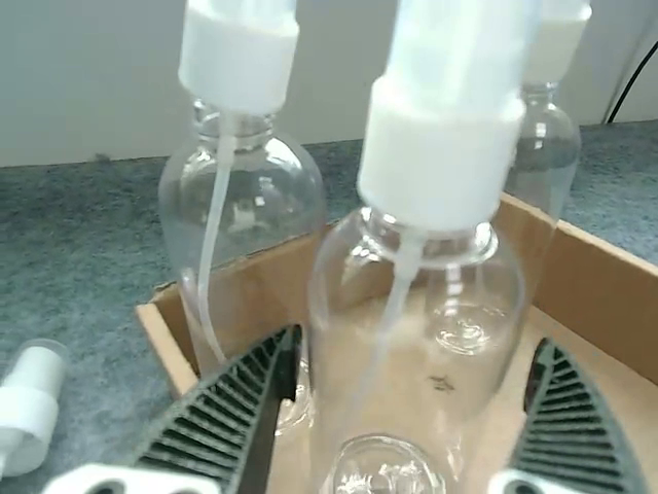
What is the true 3D distance from the point at (62, 298) to the point at (44, 303), in meters?

0.007 m

Could you estimate how far the point at (642, 152) is from the camera, in meters?

0.367 m

Compared with the point at (44, 303), is the point at (192, 225) closer to the camera?

yes

Is the point at (213, 110) at less than 0.23 m from the camera?

yes

Let me know the depth of the point at (62, 298). I need it in meters.

0.211 m

Of the point at (335, 113) and the point at (38, 375), which lies nearer to the camera?

the point at (38, 375)

Next, the distance between the point at (213, 110) and the point at (335, 113). I need it in meters.

0.264 m

